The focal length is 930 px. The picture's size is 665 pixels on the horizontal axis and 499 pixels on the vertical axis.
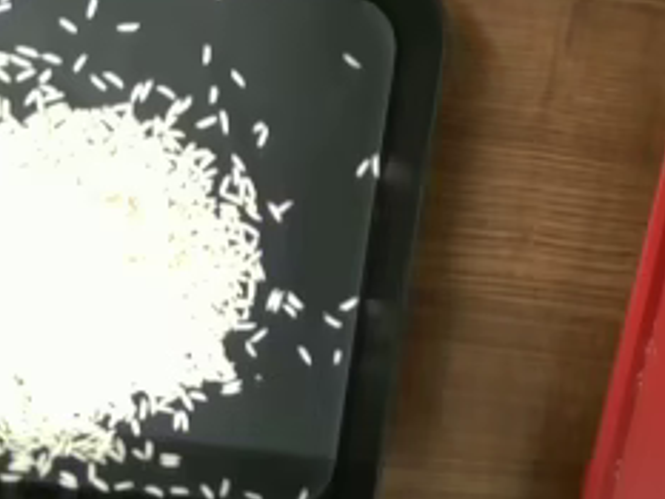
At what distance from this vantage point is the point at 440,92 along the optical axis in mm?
280

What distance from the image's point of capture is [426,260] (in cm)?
29.9

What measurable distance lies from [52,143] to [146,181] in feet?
0.096

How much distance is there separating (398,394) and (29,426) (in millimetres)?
115

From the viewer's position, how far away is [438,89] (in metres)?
0.279

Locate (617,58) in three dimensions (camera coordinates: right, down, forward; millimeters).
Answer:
(93, -62, 291)

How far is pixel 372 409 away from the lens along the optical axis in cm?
29.4

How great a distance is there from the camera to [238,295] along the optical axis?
0.971 ft

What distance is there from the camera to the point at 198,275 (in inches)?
11.61

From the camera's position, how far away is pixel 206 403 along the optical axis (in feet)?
0.986

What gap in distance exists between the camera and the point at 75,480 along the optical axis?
0.304 m

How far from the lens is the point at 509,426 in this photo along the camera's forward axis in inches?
12.05

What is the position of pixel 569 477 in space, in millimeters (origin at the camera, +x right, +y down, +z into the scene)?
(81, 78, 309)

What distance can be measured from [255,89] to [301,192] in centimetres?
3.4

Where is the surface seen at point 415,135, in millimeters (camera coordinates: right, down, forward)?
(26, -35, 286)

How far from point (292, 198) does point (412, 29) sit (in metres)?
0.064

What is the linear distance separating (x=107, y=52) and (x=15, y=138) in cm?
3.7

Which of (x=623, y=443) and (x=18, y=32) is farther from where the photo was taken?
(x=623, y=443)

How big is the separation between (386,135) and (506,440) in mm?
109
